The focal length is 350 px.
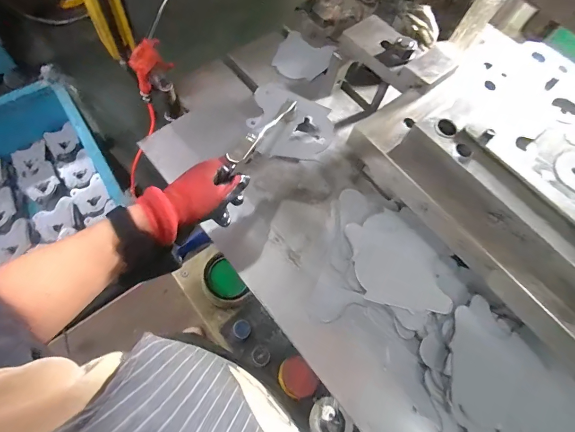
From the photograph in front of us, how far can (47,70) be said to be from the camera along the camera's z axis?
3.888 feet

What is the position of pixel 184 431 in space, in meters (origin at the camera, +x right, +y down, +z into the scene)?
(-0.063, 0.127, 0.216)

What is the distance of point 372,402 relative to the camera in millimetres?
540

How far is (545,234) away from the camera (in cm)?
43.7

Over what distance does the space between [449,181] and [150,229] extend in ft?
1.247

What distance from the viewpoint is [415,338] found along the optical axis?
1.790 feet

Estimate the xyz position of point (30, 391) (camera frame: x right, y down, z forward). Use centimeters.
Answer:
(-12.5, 8.5, 16.7)

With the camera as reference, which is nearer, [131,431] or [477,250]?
[131,431]

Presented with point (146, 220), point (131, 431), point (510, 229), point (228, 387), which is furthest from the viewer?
point (510, 229)

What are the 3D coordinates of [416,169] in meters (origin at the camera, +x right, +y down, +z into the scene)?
(0.177, -0.067, 0.495)

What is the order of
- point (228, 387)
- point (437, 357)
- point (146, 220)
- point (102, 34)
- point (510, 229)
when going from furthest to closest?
point (102, 34) → point (437, 357) → point (510, 229) → point (146, 220) → point (228, 387)

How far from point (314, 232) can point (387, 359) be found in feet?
0.705

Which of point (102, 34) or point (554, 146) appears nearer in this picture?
point (554, 146)

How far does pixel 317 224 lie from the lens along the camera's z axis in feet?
2.007

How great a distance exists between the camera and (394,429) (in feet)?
1.744

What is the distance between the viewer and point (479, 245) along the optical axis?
0.484 metres

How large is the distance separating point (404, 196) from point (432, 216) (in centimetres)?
4.6

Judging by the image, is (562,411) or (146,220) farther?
(562,411)

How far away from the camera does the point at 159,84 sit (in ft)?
2.102

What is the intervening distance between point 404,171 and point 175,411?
0.410 meters

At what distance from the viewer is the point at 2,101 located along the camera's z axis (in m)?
1.191

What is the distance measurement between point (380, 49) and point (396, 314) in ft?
1.421

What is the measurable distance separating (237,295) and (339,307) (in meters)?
0.171
